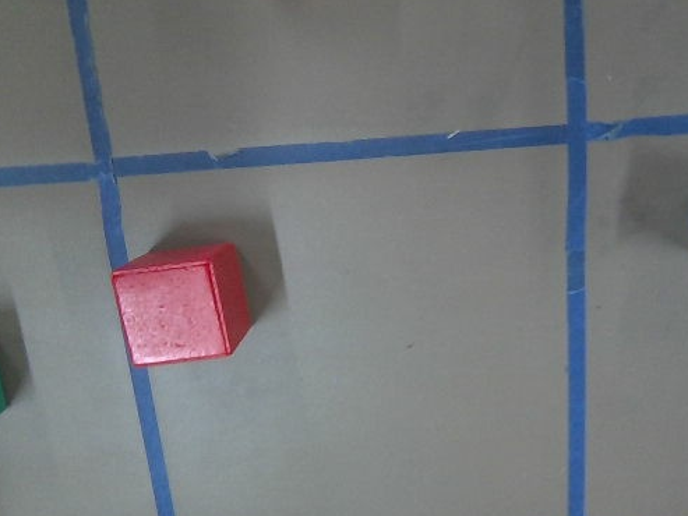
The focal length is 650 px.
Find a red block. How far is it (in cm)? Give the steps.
Pixel: (179, 297)
Opposite edges: (120, 313), (245, 297)
Size in the image = sqrt((245 - 120)^2 + (313 - 297)^2) = 126 px
True size ≈ 6.2 cm
Depth = focal length * true size / size in the image = 650 * 6.2 / 126 = 32.0 cm
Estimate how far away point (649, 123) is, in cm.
33.3
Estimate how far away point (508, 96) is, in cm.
32.8
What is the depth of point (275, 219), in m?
0.343
